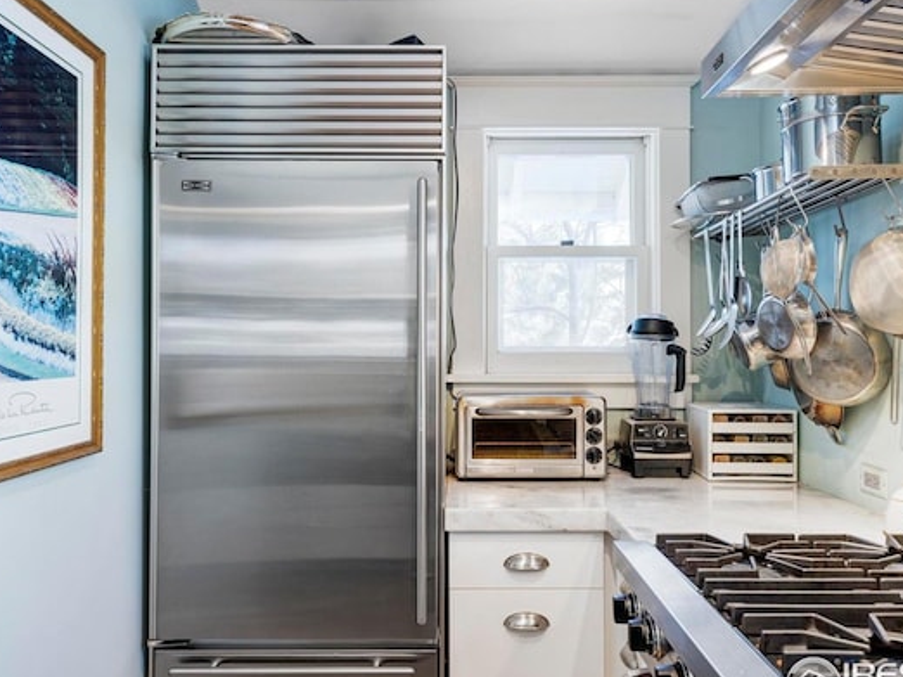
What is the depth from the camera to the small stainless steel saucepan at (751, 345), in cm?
197.1
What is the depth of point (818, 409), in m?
1.92
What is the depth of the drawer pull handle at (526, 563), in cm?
183.5
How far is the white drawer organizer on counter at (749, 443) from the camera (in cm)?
218.2
